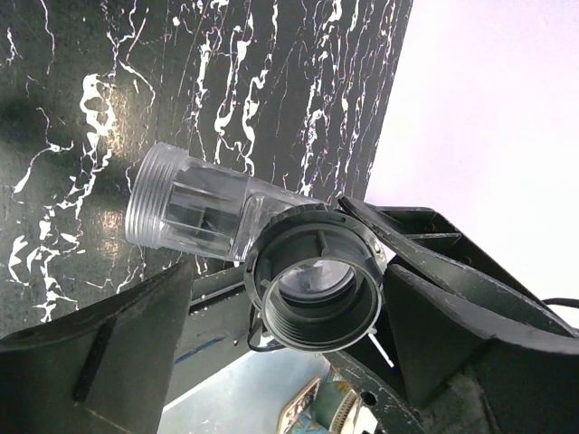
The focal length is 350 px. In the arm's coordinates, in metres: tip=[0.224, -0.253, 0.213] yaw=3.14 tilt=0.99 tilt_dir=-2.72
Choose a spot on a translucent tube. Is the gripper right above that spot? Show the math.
Translucent tube: pixel (192, 205)
Where the gripper would land: (262, 255)
Error right in the picture ≈ 0.004 m
Error up in the picture ≈ 0.008 m
Picture right, in the arm's axes = (cos(yaw), sin(yaw)) = (cos(3.14), sin(3.14)) = (-1.000, 0.002)
Picture up, in the arm's axes = (-sin(yaw), cos(yaw)) = (-0.002, -1.000)
Move = error right × picture right + error up × picture up = 0.004 × (-1.000, 0.002) + 0.008 × (-0.002, -1.000) = (-0.004, -0.008) m
Goal = tip + move = (0.224, -0.253) + (-0.004, -0.008) = (0.220, -0.261) m
Length of the move = √((-0.004)² + (-0.008)²) = 0.009 m
Lined up (within 0.02 m)? 0.009 < 0.02, so yes
